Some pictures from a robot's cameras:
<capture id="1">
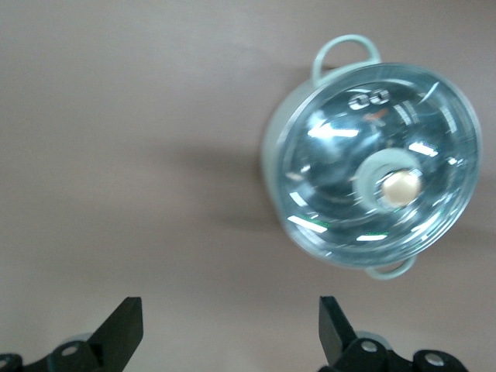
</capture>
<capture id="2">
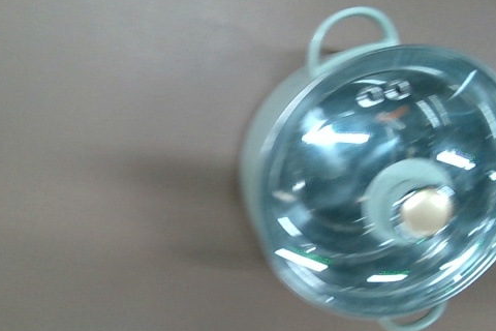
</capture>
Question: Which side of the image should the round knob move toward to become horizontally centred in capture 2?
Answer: left

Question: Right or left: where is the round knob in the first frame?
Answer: right

